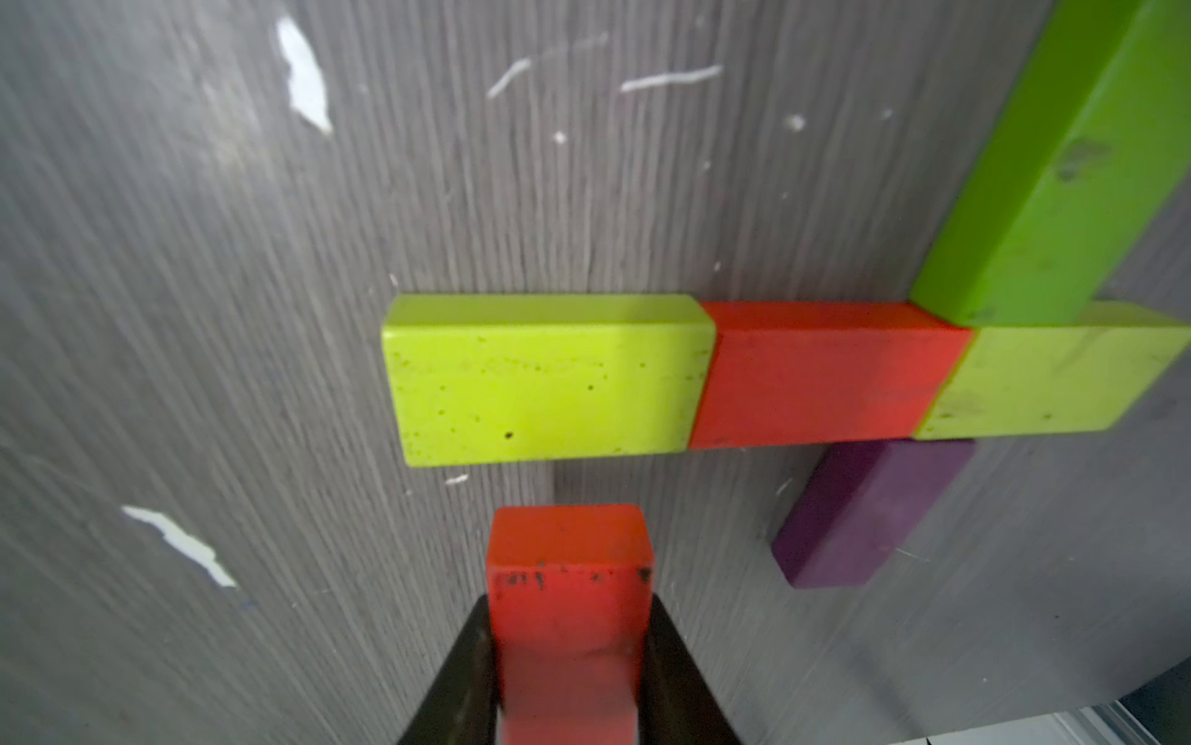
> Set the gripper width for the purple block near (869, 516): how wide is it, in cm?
3.3 centimeters.
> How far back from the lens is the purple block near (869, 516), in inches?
4.4 inches.
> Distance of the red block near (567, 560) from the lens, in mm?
68 millimeters.
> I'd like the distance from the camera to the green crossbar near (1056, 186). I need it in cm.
7.0 centimeters.
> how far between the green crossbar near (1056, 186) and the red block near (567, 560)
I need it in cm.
10.1 centimeters.
